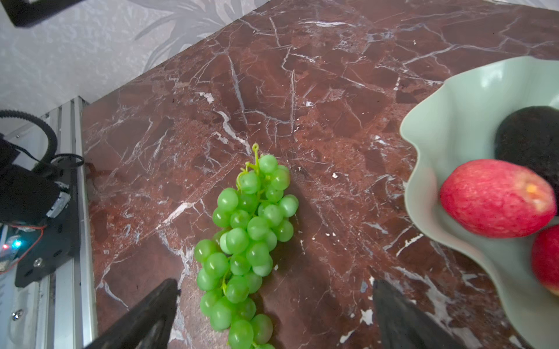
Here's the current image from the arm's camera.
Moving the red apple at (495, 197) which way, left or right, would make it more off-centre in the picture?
Right
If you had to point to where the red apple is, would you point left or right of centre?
Right
